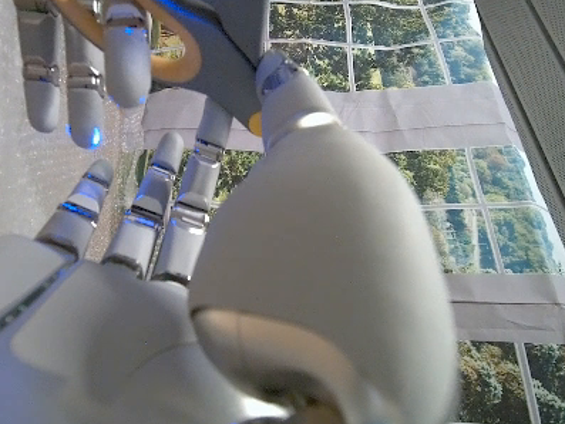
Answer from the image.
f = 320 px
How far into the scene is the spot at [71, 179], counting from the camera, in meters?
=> It's 0.376 m away.
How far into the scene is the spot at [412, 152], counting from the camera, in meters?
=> It's 0.697 m away.
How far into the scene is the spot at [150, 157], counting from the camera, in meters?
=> It's 0.632 m away.
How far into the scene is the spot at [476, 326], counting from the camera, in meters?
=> It's 0.592 m away.
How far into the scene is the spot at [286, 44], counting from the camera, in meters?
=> It's 0.771 m away.
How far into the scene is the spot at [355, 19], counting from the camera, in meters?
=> It's 0.823 m away.
